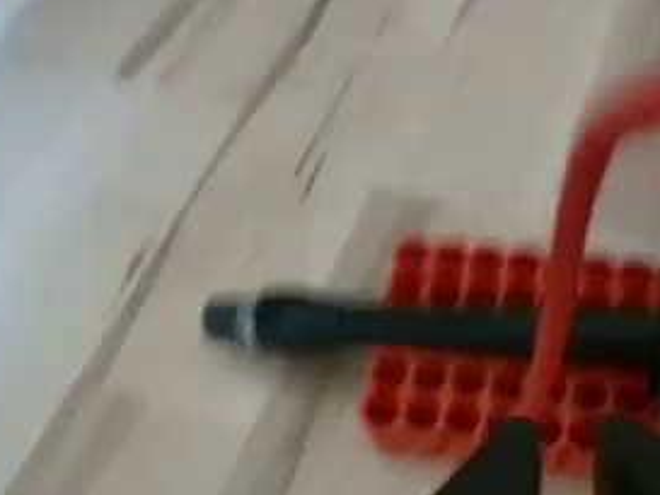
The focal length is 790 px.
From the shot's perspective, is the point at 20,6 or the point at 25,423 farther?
the point at 20,6

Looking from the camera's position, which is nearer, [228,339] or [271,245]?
[228,339]

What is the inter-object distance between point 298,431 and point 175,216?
6.9cm

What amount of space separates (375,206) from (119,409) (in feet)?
0.247

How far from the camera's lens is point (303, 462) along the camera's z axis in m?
0.163

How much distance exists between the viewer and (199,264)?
19.8 centimetres

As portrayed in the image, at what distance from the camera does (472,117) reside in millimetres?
208

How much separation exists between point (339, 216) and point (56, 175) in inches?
3.07

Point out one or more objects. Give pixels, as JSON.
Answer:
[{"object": "red wire", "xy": [571, 278]}]

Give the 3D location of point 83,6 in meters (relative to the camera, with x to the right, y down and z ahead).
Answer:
(-0.072, -0.072, 0.262)

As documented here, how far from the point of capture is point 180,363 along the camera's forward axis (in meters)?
0.183

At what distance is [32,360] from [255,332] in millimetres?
58

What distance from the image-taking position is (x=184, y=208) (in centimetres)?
20.9

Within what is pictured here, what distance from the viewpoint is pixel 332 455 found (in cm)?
16.3

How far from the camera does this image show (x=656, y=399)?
0.431 ft

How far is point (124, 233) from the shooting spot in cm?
20.8

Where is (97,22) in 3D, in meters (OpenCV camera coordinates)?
(-0.067, -0.066, 0.257)

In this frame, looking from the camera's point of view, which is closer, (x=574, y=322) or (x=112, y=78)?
(x=574, y=322)
